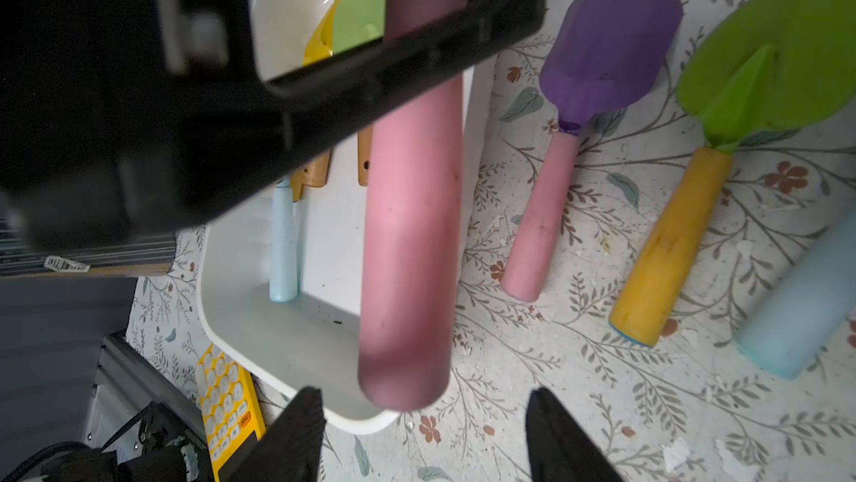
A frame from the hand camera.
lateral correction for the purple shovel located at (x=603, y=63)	right
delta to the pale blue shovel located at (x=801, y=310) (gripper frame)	right by 16.5 cm, down by 2.7 cm, forward by 6.5 cm
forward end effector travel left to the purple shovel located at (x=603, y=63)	17.0 cm
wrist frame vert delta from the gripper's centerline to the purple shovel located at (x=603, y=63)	up by 5.6 cm
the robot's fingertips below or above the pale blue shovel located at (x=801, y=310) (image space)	below
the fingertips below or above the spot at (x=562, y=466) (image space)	above
